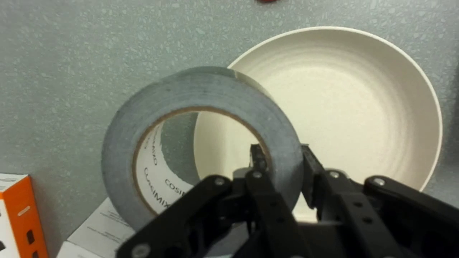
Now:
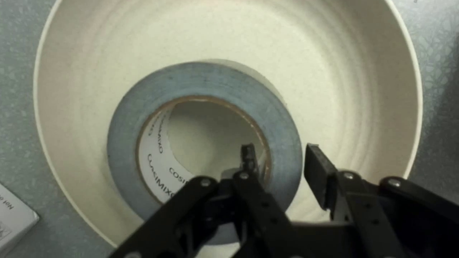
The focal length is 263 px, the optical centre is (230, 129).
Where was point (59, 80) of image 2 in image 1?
[209, 148]
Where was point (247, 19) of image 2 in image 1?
[319, 85]
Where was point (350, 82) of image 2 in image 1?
[394, 108]
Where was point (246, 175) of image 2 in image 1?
on the gripper
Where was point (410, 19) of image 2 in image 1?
[424, 62]
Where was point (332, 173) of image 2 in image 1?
on the gripper
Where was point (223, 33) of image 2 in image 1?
[305, 96]
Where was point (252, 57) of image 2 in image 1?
[326, 106]
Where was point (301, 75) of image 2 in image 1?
[360, 110]
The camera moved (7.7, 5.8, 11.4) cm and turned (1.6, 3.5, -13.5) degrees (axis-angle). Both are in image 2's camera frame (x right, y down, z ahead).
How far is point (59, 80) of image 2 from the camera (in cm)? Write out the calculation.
In image 1: (209, 148)
Lens distortion: small
With the camera's turn undone = (209, 148) rotated by (-1.6, -3.5, 13.5) degrees = (188, 148)
Shift in x = 188 - 59 = 129 px
Pixels from centre = 188 - 230 = -42 px
Depth = (focal length * move right - pixels from centre * move ahead) / shift = (263 * 7.7 - (-42) * 11.4) / 129 = (2025.1 - (-478.8)) / 129 = 2503.9 / 129 = 19.4 cm
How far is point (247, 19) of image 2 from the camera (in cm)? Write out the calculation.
In image 1: (319, 85)
Lens distortion: small
With the camera's turn undone = (319, 85) rotated by (-1.6, -3.5, 13.5) degrees = (308, 113)
Shift in y = 113 - 19 = 94 px
Pixels from centre = 113 - 129 = -16 px
Depth = (focal length * move down - pixels from centre * move ahead) / shift = (263 * 5.8 - (-16) * 11.4) / 94 = (1525.4 - (-182.4)) / 94 = 1707.8 / 94 = 18.2 cm
